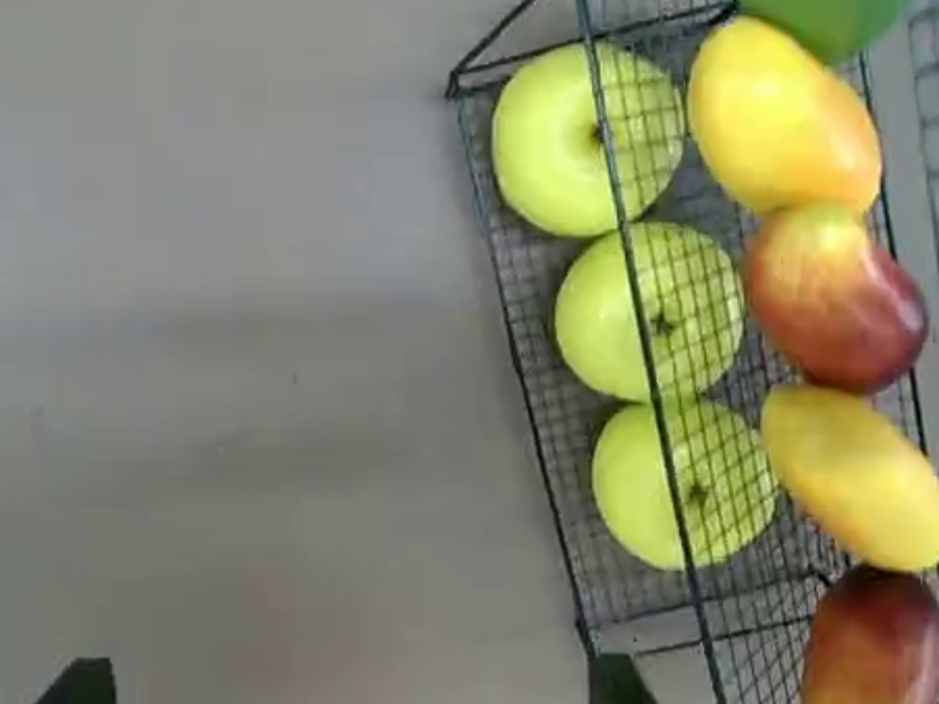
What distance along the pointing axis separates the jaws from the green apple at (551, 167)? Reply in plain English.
Along the tool axis, the green apple at (551, 167) sits beyond the tool tip by 31 cm.
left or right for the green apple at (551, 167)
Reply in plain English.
Relative to the end effector, the green apple at (551, 167) falls on the right.
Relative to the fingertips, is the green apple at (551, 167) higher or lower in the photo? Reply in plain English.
In the photo, the green apple at (551, 167) appears higher than the fingertips.
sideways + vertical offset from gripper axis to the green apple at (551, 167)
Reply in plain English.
To line the gripper up with the green apple at (551, 167) in its own frame, it should move 9 cm right and 14 cm up.
